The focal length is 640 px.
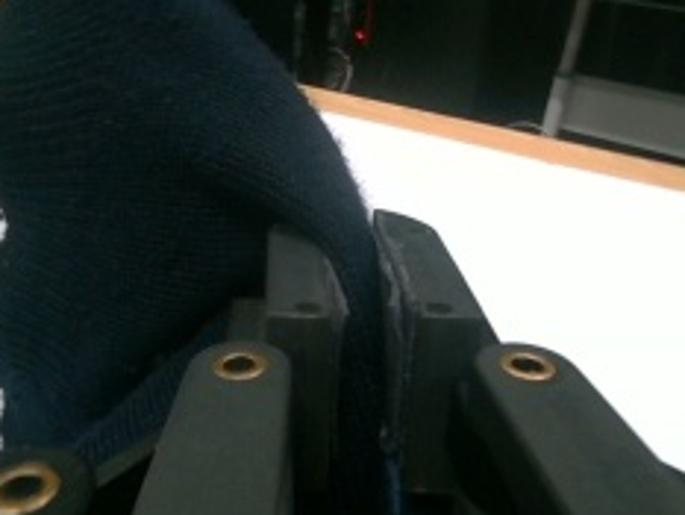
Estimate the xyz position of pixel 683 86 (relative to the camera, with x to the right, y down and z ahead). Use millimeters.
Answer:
(792, -399, 1541)

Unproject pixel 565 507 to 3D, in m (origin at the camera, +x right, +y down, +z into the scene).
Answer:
(0.018, 0.021, 0.055)

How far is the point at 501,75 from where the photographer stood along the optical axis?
1691mm

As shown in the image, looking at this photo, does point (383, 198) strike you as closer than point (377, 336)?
No

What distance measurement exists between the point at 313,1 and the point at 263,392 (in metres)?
2.003

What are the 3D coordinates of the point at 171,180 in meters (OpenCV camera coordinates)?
(-0.029, -0.013, 0.105)

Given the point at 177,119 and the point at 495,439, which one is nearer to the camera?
the point at 495,439

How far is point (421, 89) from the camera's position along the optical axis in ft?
6.091

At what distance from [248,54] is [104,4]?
0.081 ft

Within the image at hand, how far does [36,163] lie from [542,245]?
313 mm

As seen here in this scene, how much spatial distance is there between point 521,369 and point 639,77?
1707 mm

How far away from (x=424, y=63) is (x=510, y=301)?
1605 mm

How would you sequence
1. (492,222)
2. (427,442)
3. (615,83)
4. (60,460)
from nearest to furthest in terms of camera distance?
1. (60,460)
2. (427,442)
3. (492,222)
4. (615,83)

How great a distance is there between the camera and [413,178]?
17.15 inches

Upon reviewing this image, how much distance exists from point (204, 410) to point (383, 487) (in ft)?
0.119

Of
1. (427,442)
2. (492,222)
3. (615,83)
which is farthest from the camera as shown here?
(615,83)

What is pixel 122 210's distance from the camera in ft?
0.359

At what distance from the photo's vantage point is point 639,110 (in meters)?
1.602

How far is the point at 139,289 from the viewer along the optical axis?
0.111 m

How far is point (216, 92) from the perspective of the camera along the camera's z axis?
103mm

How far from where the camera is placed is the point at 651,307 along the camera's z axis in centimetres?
33.1

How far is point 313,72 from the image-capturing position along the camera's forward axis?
199.0 centimetres
